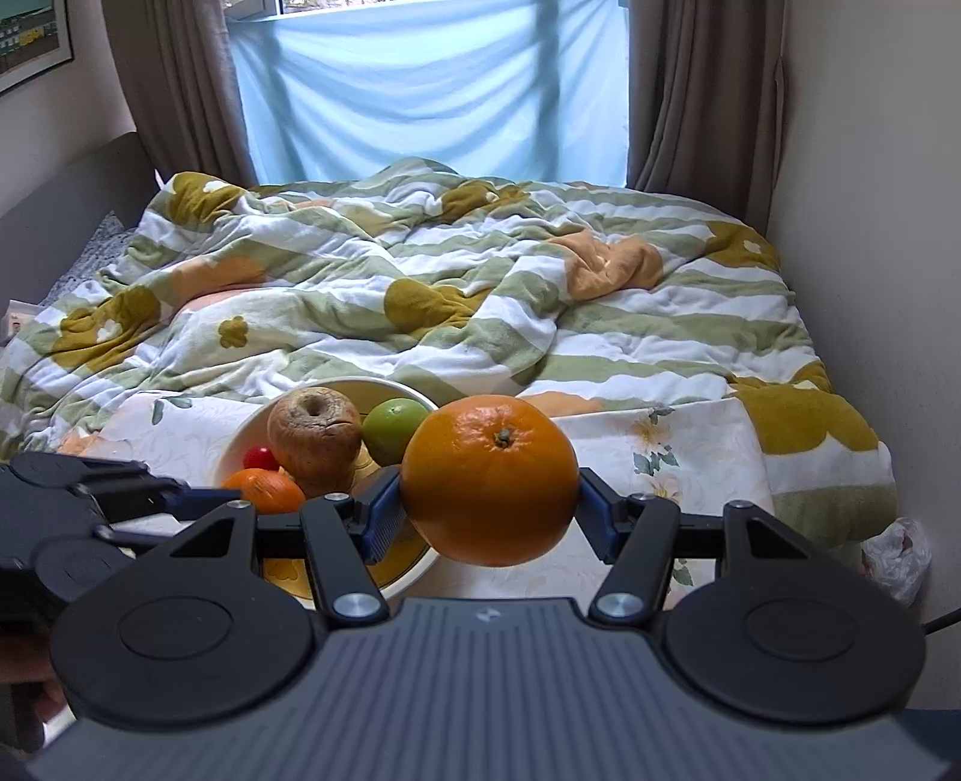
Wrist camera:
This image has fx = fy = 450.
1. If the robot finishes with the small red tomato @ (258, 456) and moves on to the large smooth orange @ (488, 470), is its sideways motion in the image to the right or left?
Right
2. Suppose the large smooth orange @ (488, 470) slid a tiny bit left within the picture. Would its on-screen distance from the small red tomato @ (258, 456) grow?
No
